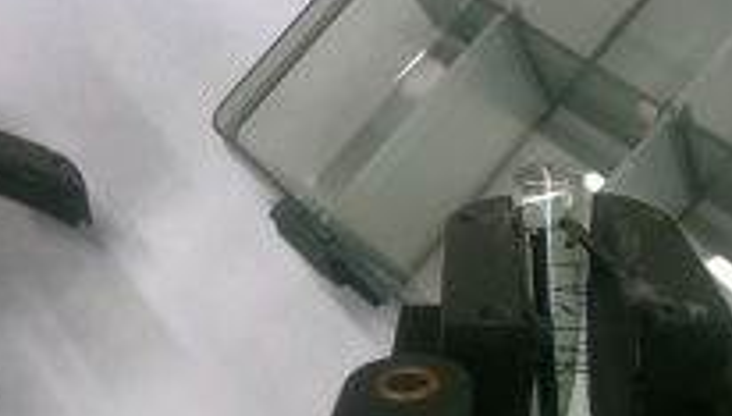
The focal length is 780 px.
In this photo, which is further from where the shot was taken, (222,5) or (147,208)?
(222,5)

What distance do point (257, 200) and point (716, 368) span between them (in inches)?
7.47

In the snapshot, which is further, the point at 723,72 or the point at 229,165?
the point at 229,165

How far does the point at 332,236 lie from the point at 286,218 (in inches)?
0.85

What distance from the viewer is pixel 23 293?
285 mm

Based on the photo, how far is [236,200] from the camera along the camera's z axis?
0.25 meters

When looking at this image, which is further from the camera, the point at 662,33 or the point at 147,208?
the point at 147,208

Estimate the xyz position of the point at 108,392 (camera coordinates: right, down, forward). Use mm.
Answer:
(-77, 57, 248)

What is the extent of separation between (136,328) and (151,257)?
0.02 meters

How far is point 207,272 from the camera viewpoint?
9.70 inches

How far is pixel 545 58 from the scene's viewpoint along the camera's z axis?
0.18 metres

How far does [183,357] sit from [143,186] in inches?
2.59

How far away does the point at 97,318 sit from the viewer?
0.26 meters

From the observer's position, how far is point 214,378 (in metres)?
0.23

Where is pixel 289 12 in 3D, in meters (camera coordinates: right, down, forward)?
(-0.024, -0.065, 0.274)

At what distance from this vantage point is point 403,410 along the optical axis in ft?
0.22

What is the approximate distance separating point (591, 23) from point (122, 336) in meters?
0.17

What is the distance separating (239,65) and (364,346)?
11.6cm

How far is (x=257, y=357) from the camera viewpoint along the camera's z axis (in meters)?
0.23

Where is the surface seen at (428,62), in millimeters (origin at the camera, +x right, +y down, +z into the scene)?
(19, -43, 234)

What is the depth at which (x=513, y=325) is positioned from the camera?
0.249ft

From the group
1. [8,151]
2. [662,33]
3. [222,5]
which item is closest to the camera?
[662,33]

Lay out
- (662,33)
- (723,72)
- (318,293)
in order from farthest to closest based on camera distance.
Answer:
(318,293)
(662,33)
(723,72)
